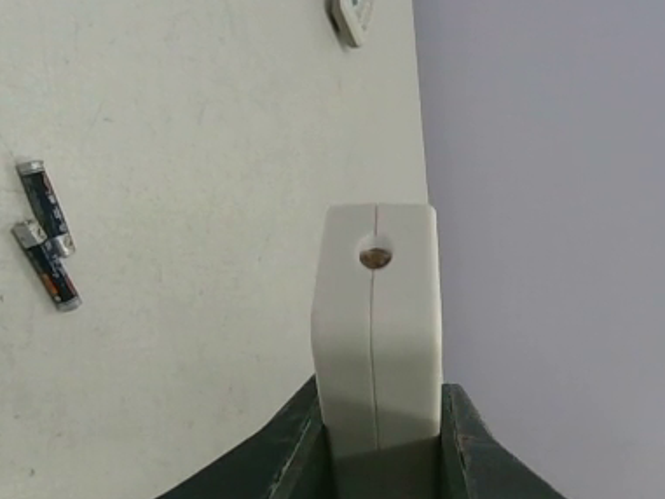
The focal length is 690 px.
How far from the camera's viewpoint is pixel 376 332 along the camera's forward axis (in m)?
0.099

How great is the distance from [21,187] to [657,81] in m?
0.689

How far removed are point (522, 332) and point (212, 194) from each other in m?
0.500

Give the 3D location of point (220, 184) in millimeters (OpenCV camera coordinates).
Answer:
(-69, -40, 447)

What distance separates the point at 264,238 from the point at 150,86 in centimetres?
13.1

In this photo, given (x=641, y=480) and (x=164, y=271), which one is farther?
(x=641, y=480)

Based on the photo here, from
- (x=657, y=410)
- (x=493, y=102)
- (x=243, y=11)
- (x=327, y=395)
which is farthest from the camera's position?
(x=493, y=102)

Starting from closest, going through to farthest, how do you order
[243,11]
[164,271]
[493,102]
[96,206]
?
[96,206] < [164,271] < [243,11] < [493,102]

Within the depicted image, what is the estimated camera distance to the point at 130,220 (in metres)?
0.371

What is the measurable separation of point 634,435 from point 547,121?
0.385 metres

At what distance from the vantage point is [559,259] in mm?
797

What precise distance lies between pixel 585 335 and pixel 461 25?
16.13 inches

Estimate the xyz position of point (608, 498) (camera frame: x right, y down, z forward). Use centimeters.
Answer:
(32.7, 29.4, 76.1)

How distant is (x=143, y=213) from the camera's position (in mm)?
381

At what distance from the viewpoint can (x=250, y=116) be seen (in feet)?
1.607

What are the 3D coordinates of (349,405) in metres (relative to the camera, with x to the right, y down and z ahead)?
(0.003, 0.025, 0.107)

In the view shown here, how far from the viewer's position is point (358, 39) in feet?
2.076

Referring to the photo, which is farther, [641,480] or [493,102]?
[493,102]

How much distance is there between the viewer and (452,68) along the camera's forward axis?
2.832 feet

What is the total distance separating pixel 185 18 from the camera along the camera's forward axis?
43.5 cm

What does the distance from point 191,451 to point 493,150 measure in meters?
0.575

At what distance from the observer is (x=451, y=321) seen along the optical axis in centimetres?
85.0

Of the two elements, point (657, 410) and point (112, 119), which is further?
point (657, 410)
